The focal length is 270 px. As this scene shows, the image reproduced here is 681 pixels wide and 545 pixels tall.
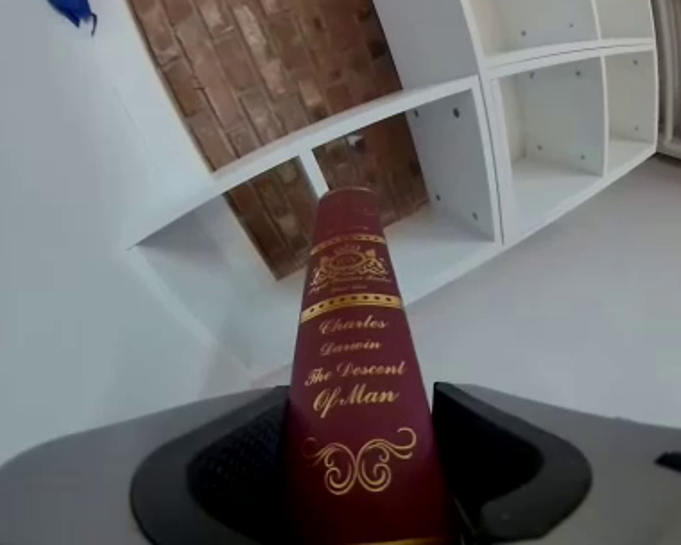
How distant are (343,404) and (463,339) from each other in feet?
2.374

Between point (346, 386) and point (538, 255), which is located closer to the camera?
point (346, 386)

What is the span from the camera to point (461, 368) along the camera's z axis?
2.094 feet

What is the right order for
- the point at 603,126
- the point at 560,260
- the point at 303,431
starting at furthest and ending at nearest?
the point at 560,260
the point at 603,126
the point at 303,431

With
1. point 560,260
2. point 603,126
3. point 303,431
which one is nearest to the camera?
point 303,431

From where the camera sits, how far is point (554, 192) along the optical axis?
0.446 meters

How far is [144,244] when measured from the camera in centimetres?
31.3

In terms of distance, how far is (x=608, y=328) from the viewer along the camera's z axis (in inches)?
19.71

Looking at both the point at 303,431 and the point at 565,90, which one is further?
the point at 565,90

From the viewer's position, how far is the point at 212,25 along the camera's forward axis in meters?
0.398

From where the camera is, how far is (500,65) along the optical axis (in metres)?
0.271

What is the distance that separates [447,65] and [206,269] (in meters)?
0.521

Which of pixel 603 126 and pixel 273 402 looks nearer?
pixel 273 402

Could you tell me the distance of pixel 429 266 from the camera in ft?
1.481

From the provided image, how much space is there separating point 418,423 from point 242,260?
565 millimetres

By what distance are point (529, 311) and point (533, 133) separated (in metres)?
0.491

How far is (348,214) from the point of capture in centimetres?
13.4

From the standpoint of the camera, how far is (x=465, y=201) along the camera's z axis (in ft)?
1.506

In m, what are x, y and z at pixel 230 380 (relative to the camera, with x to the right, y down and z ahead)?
(-0.174, 0.170, 0.401)

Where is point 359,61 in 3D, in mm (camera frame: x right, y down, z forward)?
(32, -462, 494)

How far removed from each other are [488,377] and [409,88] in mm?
682

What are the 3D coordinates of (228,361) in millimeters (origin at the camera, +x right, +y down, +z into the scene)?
(-178, 141, 409)

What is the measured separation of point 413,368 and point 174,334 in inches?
13.69
